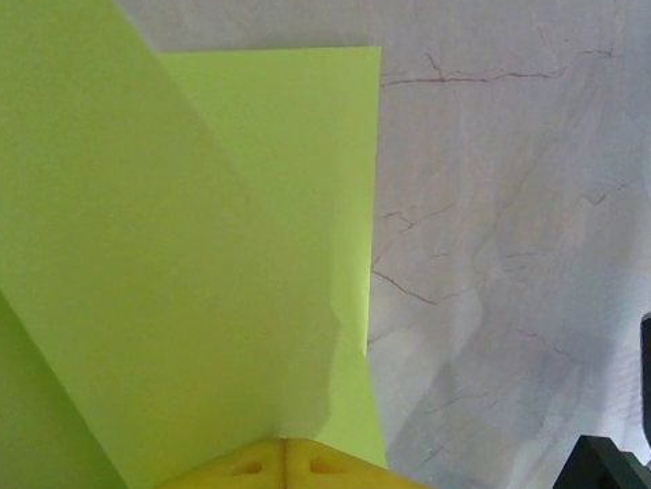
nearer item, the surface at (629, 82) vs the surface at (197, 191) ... the surface at (197, 191)
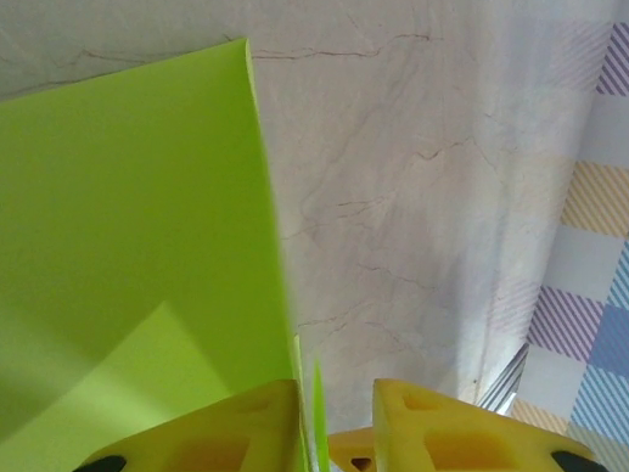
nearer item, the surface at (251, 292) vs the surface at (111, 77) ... the surface at (111, 77)
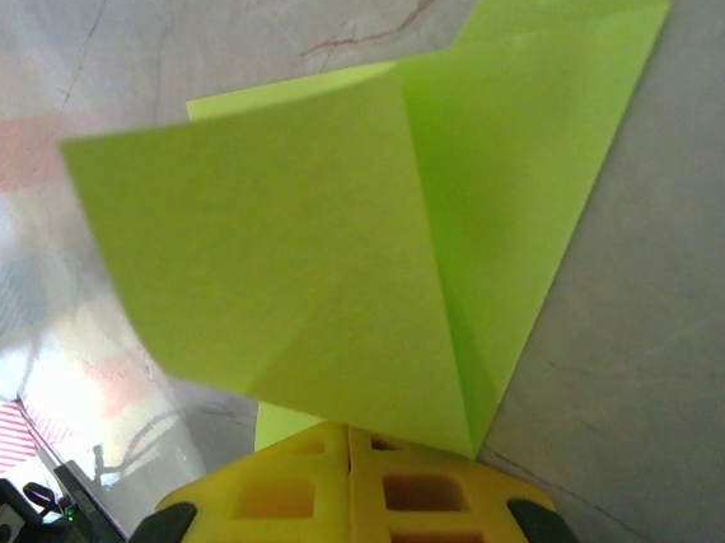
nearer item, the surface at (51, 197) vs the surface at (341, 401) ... the surface at (341, 401)
